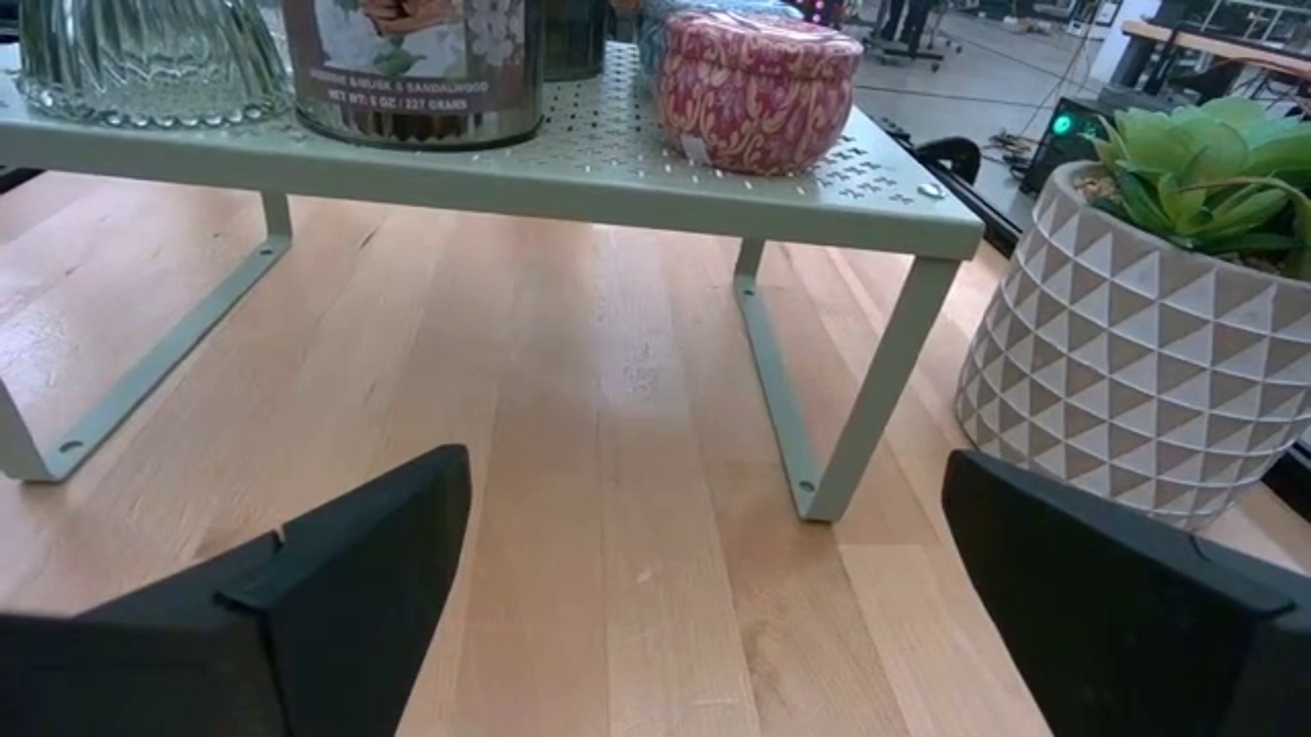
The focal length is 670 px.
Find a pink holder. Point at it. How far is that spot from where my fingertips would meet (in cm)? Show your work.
Where the fingertips would meet: pixel (720, 484), depth ≈ 10.9 cm
Pink holder: pixel (758, 72), depth ≈ 18.5 cm
Forward = object depth − fingertip depth = 18.5 − 10.9 = 7.6 cm
Right of the fingertips ≈ 1.8 cm
Down from the fingertips ≈ -10.2 cm
Total distance = √(forward² + right² + down²) = √(7.6² + 1.8² + (-10.2)²) = 12.8 cm
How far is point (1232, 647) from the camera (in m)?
0.060
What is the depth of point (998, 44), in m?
4.433
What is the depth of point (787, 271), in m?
0.464
